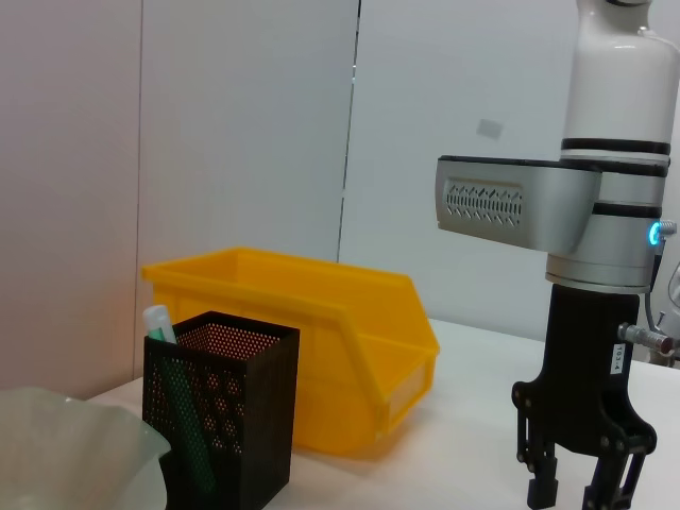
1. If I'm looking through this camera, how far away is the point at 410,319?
About 22.4 inches.
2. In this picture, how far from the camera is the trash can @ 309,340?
Its depth is about 18.5 inches.
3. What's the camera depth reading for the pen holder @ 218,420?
The pen holder @ 218,420 sits about 15.0 inches away.
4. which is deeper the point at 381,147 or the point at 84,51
The point at 381,147 is further away.
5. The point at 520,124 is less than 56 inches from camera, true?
yes
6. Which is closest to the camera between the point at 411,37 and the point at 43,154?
The point at 43,154 sits closer.
